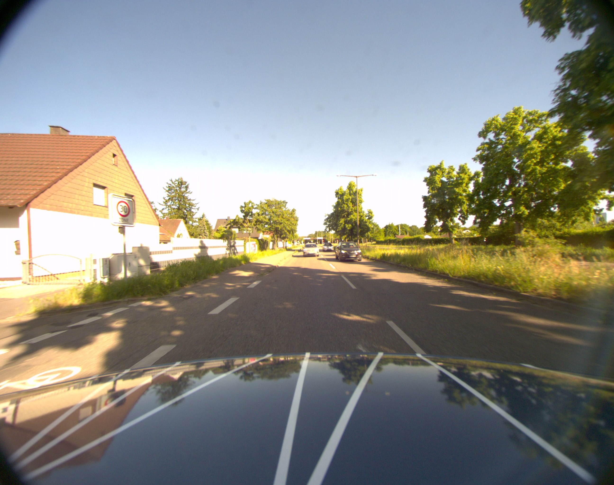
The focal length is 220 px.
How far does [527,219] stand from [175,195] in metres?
74.5

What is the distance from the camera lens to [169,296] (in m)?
7.40

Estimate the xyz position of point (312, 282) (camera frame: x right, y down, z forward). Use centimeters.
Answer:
(16, 160, 911)

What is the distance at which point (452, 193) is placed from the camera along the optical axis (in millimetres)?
32981

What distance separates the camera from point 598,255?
13.6m

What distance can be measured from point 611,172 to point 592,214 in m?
22.9

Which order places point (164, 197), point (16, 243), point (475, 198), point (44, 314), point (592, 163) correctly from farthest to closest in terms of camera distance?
point (164, 197), point (475, 198), point (592, 163), point (16, 243), point (44, 314)

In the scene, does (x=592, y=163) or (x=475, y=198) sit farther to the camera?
(x=475, y=198)

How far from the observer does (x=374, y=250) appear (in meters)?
24.0

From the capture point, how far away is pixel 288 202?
3624cm

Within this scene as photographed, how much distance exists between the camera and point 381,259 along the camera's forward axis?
16.3 m

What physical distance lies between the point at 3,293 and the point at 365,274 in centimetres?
1425

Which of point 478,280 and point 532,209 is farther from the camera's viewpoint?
point 532,209

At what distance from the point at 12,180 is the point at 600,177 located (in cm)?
1876

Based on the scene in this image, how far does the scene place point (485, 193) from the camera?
27.5m

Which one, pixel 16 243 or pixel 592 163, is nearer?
pixel 16 243

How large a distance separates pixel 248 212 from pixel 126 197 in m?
8.82

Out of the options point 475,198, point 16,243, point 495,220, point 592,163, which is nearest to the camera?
point 16,243

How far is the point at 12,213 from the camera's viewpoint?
8800mm

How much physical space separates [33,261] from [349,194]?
3479 centimetres

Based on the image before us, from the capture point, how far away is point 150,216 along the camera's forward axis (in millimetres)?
16131

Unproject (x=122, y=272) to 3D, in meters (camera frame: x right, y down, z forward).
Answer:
(-8.22, 1.21, 9.53)

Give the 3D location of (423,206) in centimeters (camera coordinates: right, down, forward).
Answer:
(1989, -656, 3704)
